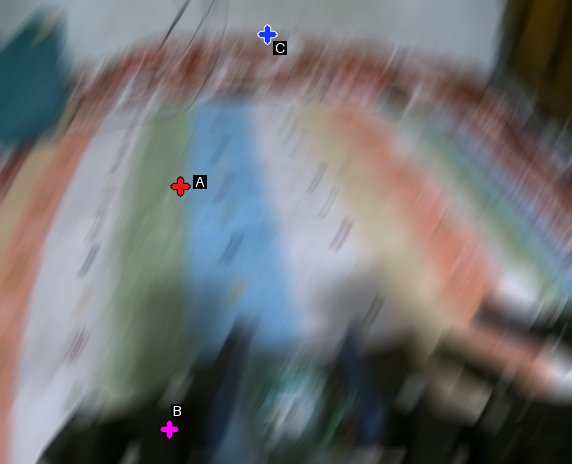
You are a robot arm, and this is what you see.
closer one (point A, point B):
point B
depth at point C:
0.84m
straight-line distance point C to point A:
0.72m
